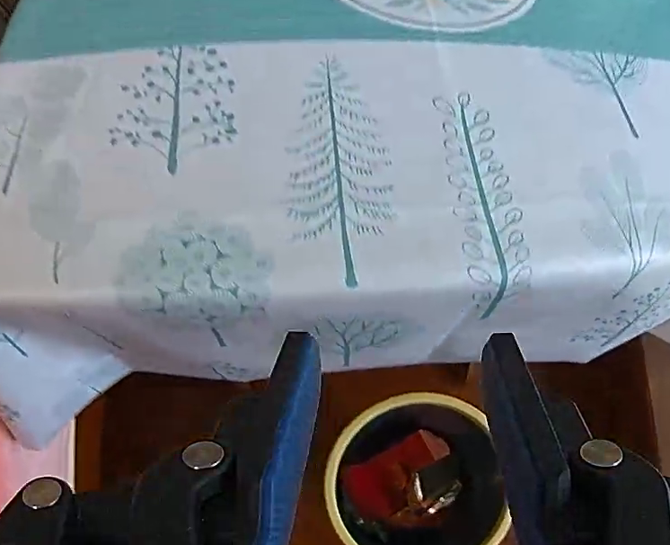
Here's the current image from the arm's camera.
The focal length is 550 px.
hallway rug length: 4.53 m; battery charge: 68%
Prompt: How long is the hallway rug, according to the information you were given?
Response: The hallway rug is 4.53 m long.

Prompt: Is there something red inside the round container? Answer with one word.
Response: Yes

Prompt: Tell me the distance from the viewpoint to the spot at (573, 44).
Response: I'd estimate 37.6cm.

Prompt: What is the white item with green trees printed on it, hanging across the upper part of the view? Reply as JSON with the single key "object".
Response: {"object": "tablecloth"}

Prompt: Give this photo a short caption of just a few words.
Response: Gripper near a tree-patterned cloth

